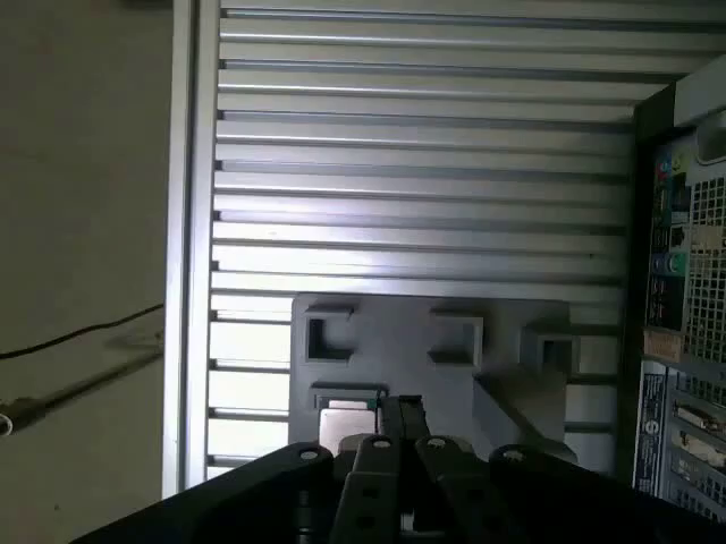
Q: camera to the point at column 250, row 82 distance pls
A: 35.1 cm
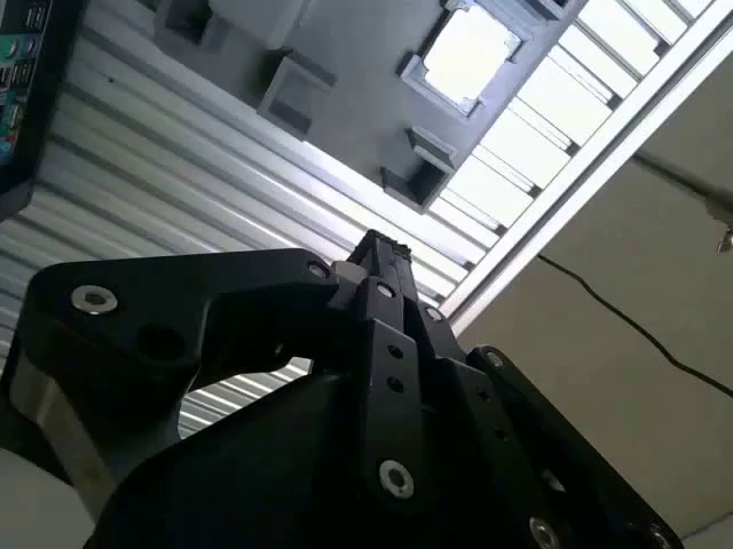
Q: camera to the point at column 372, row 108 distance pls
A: 30.9 cm
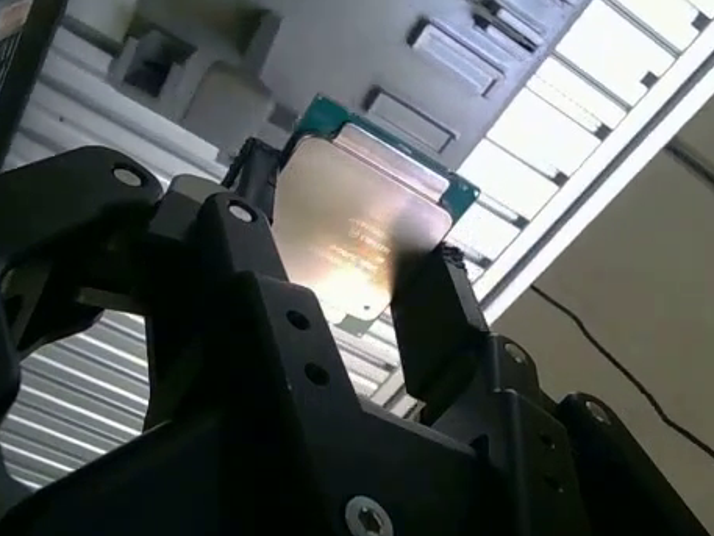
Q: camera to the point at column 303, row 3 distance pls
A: 34.3 cm
